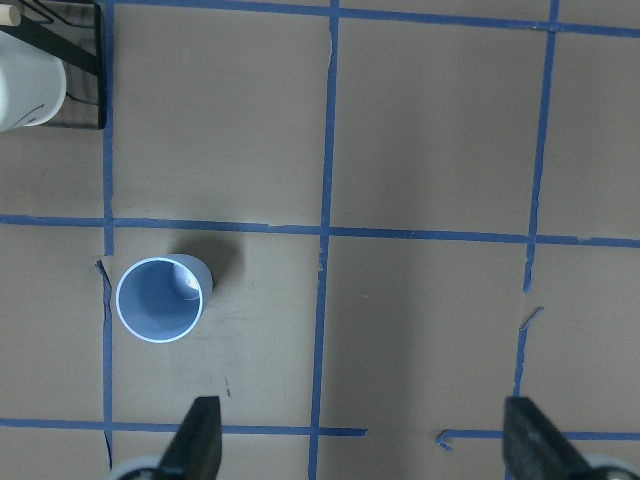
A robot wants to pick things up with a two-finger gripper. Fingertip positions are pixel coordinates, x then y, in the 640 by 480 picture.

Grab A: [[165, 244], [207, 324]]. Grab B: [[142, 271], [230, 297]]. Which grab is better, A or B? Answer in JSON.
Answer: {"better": "A", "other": "finger_hits_object"}

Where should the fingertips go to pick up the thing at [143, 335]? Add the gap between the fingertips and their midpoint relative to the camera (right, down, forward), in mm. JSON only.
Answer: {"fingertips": [[137, 258], [195, 330]], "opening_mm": 90, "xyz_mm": [-154, 54, 450]}

